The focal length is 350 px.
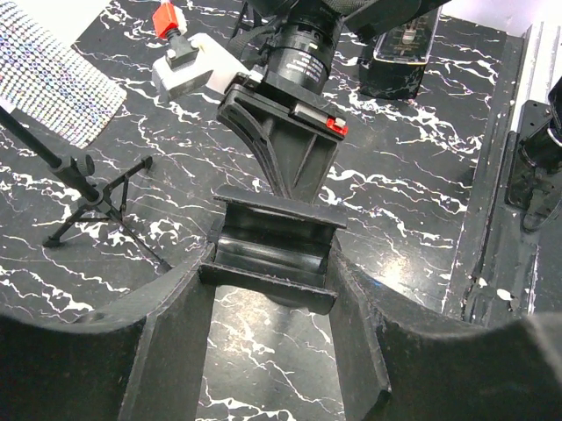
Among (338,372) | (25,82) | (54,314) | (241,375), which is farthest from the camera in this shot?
(54,314)

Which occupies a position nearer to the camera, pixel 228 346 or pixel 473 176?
pixel 228 346

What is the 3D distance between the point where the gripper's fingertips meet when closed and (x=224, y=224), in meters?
0.026

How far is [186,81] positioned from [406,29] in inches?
13.93

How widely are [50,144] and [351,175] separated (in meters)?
0.460

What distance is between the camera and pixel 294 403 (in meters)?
0.389

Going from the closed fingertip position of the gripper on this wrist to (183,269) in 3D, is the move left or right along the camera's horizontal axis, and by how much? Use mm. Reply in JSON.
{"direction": "left", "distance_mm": 28}

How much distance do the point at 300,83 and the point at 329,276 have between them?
20.9cm

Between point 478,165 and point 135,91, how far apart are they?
0.550 meters

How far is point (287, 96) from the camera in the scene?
0.269 metres

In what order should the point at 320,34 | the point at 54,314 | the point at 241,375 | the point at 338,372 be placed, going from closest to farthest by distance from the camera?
the point at 338,372, the point at 320,34, the point at 241,375, the point at 54,314

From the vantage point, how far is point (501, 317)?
16.83 inches

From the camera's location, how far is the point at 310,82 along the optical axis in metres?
0.281

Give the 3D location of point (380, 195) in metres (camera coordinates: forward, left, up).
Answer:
(0.489, -0.151, 0.026)

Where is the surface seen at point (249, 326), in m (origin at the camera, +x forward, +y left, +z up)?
(0.421, 0.030, -0.139)

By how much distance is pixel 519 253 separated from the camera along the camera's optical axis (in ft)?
1.501

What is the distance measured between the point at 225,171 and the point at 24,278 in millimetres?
300

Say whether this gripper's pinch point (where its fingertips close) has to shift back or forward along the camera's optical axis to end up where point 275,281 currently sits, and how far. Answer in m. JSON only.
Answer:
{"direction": "back", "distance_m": 0.036}

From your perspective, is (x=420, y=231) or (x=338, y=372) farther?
(x=420, y=231)

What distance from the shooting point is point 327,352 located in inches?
16.14

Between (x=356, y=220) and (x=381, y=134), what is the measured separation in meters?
0.152

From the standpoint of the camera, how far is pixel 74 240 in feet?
1.519

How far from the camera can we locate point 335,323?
10.1cm

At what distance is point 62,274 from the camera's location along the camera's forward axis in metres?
0.445

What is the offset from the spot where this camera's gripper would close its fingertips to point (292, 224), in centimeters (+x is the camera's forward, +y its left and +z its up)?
(-1.9, -0.9, 1.4)

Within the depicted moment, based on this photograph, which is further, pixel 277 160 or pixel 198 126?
pixel 198 126

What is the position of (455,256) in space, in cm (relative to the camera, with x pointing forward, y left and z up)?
(45.8, -24.2, -5.8)
